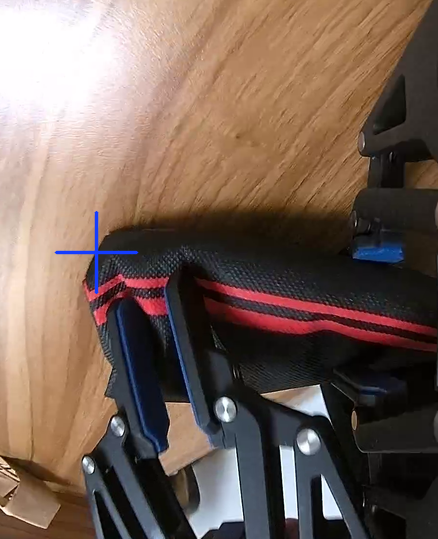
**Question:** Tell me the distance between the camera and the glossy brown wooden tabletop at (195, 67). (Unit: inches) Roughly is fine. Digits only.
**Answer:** 5

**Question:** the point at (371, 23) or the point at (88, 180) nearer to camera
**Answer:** point at (371, 23)

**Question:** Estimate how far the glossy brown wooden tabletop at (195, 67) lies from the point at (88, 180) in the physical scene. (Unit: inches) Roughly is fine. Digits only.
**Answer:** 3

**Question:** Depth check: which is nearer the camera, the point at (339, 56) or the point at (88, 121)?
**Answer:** point at (339, 56)

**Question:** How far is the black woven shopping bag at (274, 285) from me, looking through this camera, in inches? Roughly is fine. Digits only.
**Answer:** 5

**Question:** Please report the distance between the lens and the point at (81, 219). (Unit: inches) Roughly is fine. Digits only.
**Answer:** 7

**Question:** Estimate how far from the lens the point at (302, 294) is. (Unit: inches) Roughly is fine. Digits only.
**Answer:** 5

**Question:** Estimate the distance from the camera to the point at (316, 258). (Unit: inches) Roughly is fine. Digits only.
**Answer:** 5

